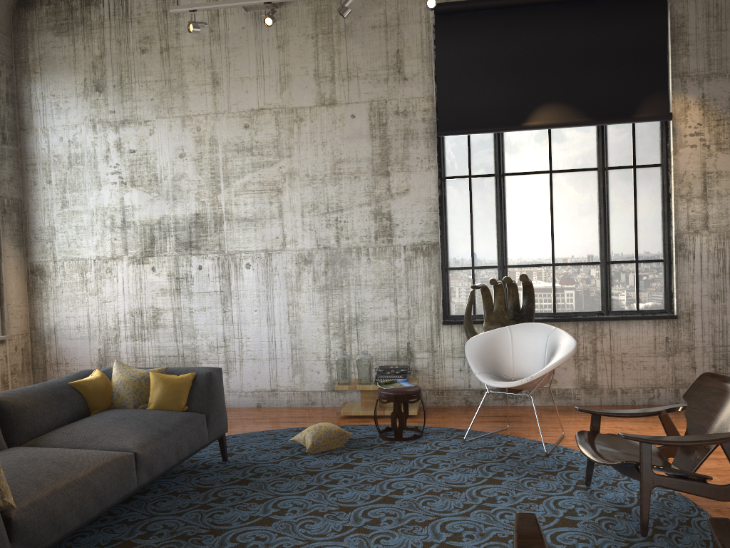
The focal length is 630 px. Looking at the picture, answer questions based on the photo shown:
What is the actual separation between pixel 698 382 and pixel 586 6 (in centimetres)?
445

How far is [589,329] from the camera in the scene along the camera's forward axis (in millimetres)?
6960

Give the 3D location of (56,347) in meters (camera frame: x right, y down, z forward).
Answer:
(-3.87, 0.66, 7.93)

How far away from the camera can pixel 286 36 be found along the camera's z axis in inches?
289

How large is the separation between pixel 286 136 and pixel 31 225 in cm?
345

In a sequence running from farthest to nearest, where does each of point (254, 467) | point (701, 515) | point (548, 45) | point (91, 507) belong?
1. point (548, 45)
2. point (254, 467)
3. point (701, 515)
4. point (91, 507)

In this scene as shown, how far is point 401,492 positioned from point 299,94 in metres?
4.81

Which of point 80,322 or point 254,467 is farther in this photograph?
point 80,322

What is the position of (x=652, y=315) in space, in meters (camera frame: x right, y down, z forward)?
(3.15, 0.23, 6.92)

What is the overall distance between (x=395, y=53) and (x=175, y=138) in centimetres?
279

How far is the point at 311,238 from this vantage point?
291 inches

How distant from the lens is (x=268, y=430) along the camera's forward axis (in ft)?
21.0

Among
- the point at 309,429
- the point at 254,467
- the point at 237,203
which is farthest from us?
the point at 237,203

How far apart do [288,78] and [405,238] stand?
7.58ft

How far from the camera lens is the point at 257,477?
4934 millimetres

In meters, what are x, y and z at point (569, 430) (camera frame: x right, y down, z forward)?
(1.93, 1.29, 5.97)

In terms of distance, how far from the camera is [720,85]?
6664 millimetres

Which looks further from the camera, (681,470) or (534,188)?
(534,188)

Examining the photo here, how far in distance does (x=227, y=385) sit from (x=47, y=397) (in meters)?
3.21

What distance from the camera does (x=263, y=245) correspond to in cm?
748

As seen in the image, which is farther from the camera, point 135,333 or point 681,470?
point 135,333

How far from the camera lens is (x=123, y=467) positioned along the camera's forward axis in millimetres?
3805

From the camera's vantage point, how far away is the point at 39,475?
3.35 meters
